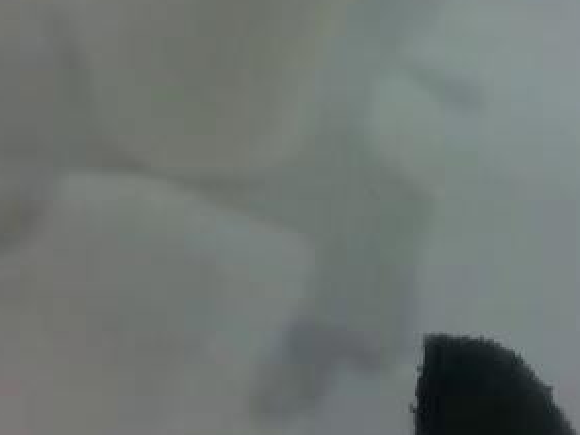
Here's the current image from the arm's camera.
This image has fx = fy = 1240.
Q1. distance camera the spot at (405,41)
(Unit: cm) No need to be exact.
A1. 34 cm

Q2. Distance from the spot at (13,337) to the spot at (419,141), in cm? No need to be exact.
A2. 12 cm

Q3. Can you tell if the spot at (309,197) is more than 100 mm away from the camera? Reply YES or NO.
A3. YES

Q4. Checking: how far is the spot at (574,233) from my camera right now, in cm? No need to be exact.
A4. 30 cm

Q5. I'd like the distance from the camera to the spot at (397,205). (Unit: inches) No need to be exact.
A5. 12 in

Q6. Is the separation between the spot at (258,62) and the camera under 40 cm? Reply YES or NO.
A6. YES

